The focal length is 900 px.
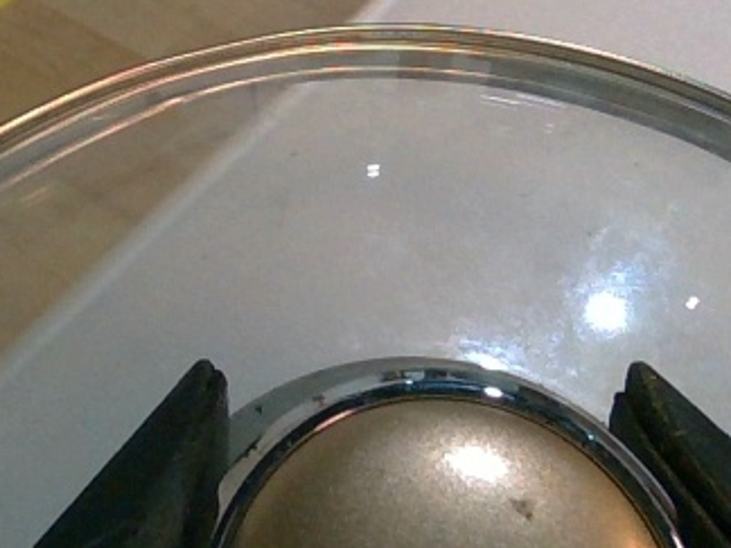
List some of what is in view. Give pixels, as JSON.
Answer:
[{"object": "lid", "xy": [359, 192]}]

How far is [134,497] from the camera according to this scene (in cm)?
7.4

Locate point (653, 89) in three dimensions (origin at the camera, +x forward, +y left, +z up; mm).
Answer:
(176, -56, 36)

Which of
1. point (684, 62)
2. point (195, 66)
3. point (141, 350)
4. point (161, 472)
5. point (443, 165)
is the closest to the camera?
point (161, 472)

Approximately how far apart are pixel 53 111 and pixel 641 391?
4.75 inches

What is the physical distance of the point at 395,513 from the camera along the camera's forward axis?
8.1cm

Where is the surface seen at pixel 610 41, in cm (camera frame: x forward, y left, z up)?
(35.3, -9.7, 9.2)

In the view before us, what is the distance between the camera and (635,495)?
8.3cm

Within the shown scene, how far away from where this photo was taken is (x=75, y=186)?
0.171 metres

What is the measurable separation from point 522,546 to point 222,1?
5.159ft

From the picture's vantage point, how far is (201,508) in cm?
8.1

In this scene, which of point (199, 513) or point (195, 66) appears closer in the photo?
point (199, 513)

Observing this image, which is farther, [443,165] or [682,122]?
[443,165]

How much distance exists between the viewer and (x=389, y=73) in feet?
0.607

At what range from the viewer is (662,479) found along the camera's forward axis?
3.38 inches

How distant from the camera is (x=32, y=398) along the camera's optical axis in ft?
0.865

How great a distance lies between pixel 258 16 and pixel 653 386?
1510 millimetres
